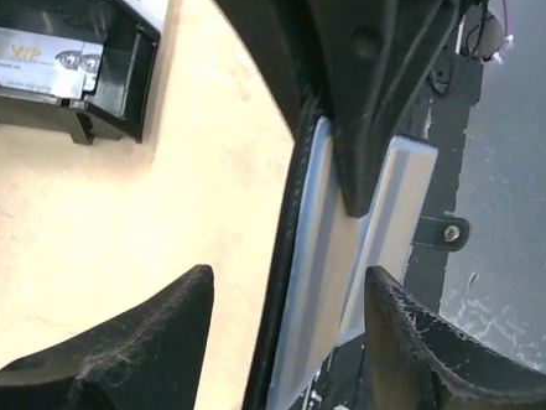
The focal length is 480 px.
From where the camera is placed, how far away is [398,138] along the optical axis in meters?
0.20

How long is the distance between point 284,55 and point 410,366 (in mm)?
82

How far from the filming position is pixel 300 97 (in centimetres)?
13.4

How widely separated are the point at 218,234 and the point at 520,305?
1.076ft

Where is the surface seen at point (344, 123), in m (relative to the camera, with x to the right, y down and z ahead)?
(0.021, -0.023, 0.136)

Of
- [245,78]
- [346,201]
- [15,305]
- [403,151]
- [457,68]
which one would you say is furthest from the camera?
[457,68]

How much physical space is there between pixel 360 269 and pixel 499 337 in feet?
1.19

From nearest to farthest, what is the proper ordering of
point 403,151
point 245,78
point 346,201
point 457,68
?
point 346,201 < point 403,151 < point 245,78 < point 457,68

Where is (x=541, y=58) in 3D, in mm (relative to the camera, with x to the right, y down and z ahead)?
(355, -194, 602)

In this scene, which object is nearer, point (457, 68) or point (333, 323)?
point (333, 323)

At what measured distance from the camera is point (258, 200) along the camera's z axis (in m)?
0.49

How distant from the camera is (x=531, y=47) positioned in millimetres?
604

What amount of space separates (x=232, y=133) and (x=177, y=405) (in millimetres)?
408

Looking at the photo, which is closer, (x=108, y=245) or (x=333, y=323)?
(x=333, y=323)

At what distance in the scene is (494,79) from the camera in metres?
0.58

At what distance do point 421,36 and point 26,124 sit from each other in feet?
1.35

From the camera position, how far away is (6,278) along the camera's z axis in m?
0.43

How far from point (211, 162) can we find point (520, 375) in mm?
438

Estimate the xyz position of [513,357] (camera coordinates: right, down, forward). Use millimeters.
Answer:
(248, 158, 477)

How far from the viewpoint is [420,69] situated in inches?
6.30

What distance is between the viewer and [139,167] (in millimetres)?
476

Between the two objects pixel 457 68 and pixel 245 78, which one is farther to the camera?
pixel 457 68

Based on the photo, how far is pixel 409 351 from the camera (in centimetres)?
8.6
